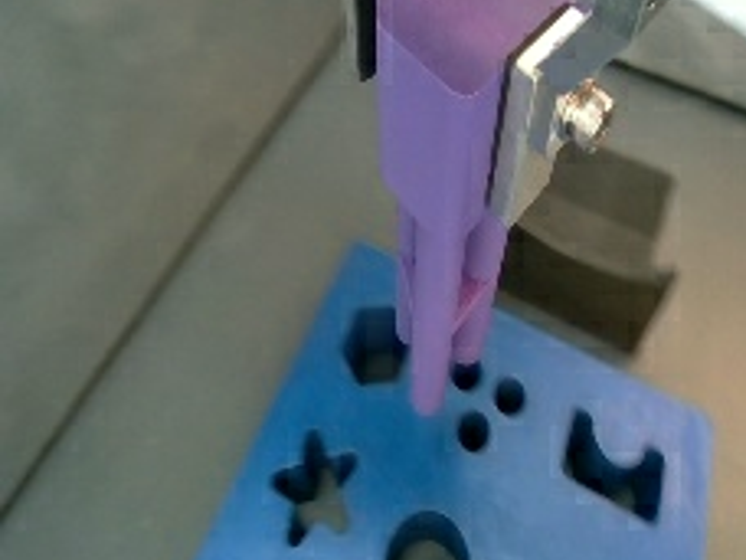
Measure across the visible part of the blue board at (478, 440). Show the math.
Real span ≈ 24.3 cm
Endpoints: (260, 440), (708, 440)
Span in the image = 708 − 260 = 448 px
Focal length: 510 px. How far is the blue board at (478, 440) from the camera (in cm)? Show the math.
Distance from the camera = focal length × real span ÷ span in the image = 510 × 24.3 ÷ 448 = 27.7 cm
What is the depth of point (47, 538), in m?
0.303
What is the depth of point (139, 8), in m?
0.386
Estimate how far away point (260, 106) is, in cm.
44.8
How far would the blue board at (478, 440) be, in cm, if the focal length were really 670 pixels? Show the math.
Distance from the camera = focal length × real span ÷ span in the image = 670 × 24.3 ÷ 448 = 36.3 cm
